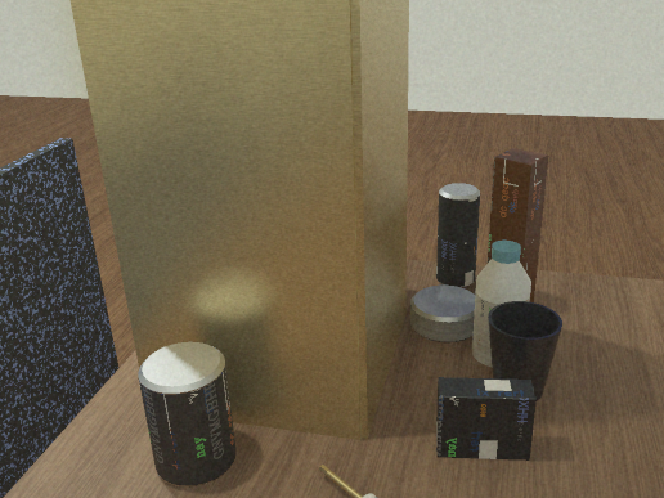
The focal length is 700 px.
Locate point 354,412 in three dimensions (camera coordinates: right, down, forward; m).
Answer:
(0.021, 0.155, 0.660)

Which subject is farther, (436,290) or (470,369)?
(436,290)

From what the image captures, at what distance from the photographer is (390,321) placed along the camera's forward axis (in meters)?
0.756

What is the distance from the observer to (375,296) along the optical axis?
0.653 meters

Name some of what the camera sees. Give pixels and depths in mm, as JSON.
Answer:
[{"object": "cup", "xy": [524, 350], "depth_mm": 672}, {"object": "can", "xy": [188, 413], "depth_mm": 589}, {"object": "box", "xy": [484, 418], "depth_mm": 622}]

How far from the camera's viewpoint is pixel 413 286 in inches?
37.12

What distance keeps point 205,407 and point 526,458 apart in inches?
11.63

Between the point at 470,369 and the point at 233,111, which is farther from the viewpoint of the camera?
the point at 470,369

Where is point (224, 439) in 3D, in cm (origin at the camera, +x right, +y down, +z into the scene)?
(-9.5, 16.9, 62.5)

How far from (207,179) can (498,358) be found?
0.338 meters

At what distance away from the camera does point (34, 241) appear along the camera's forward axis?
3.338 ft

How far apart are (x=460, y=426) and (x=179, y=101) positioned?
14.70 inches

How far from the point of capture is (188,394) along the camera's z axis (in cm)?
58.2

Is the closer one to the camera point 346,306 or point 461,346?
point 346,306

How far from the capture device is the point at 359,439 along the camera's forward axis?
673mm

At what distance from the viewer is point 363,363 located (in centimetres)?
63.7

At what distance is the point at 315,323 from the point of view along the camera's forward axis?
0.627 metres

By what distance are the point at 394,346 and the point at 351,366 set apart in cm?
17.0
